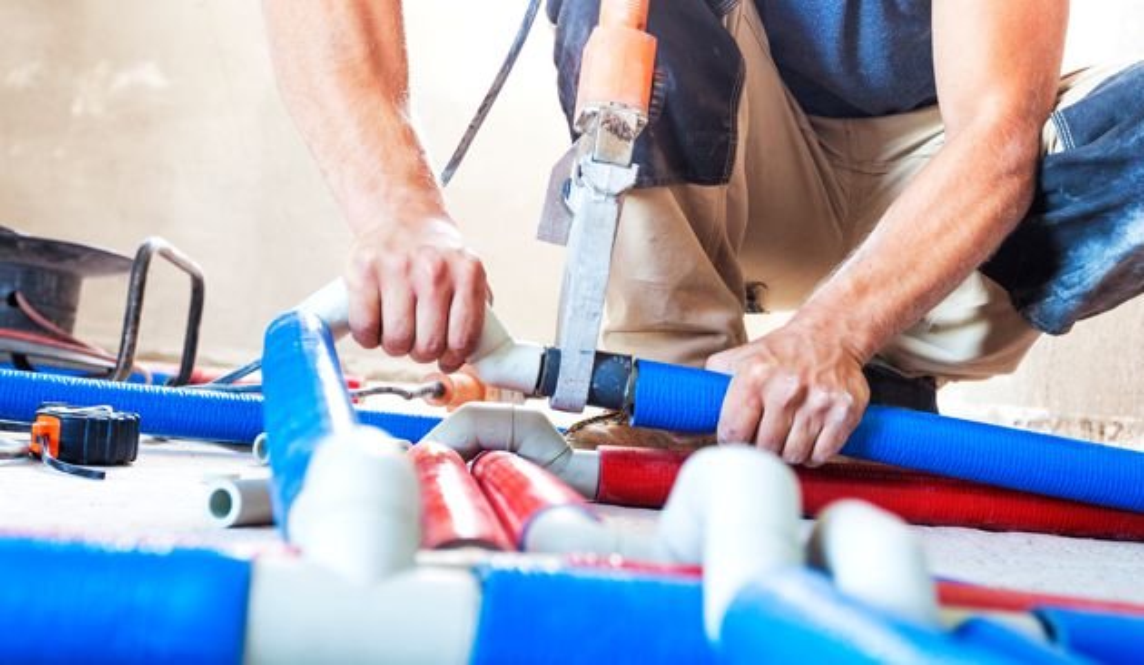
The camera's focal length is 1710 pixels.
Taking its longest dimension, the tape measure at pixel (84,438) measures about 8.1 cm.
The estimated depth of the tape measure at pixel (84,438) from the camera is 129.0 cm.
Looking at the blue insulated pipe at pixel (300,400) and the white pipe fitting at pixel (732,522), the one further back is the blue insulated pipe.
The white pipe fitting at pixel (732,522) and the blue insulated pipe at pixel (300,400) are 29.4 cm apart.
